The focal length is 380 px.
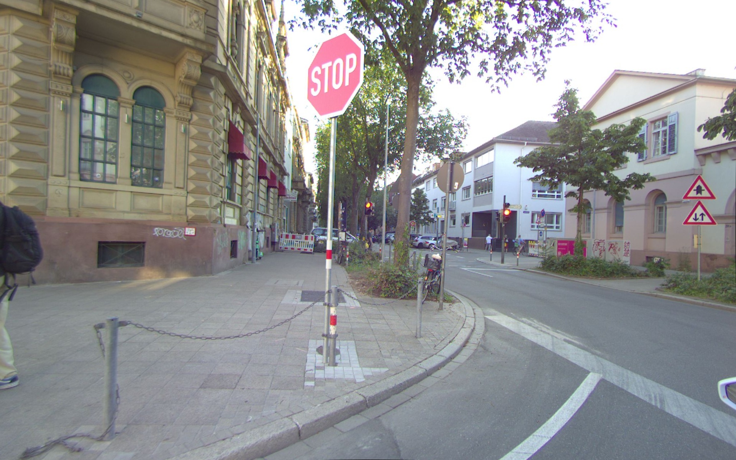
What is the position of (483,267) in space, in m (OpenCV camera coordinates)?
(5.38, 1.59, 17.99)

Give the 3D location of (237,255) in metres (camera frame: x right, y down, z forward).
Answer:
(-4.51, 0.72, 12.74)

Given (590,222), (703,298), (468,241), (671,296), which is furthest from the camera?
(468,241)

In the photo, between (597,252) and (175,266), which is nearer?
(175,266)

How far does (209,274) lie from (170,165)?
268cm

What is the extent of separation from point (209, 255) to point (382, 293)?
465 cm

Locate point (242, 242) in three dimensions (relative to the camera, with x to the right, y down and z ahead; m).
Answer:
(-4.62, 0.34, 13.52)

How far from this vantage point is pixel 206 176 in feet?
31.1

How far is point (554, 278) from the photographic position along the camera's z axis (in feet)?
47.0

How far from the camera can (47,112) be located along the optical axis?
24.3 ft

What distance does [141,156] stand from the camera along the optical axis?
8.68 meters

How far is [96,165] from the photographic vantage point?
26.6ft

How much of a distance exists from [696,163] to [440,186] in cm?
1740

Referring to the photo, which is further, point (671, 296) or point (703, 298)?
point (671, 296)

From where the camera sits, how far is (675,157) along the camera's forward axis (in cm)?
1834

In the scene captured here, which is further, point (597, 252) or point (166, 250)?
point (597, 252)

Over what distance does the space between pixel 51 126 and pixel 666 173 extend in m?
23.9

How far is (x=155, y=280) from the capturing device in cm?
815

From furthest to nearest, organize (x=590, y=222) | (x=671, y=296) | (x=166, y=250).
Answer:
(x=590, y=222) → (x=671, y=296) → (x=166, y=250)

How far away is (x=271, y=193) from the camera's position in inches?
883

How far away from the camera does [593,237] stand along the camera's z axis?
65.2ft

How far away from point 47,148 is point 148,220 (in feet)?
7.24

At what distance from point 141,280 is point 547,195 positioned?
38485 millimetres
